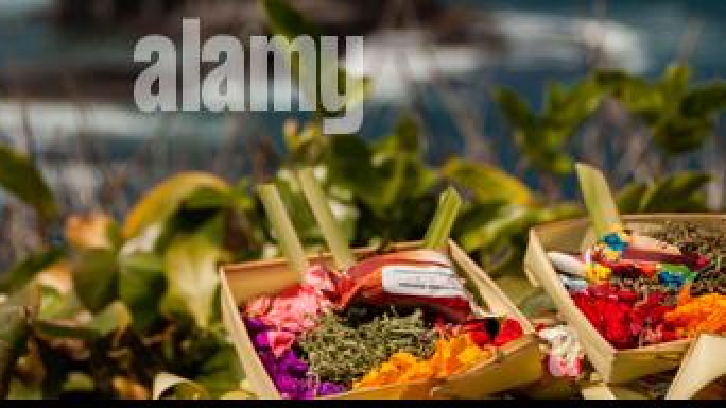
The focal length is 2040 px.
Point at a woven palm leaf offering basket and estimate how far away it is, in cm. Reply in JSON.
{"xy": [374, 315], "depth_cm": 87.1}
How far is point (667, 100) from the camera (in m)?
1.206
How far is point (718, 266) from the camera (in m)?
0.900
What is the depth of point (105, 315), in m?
1.102
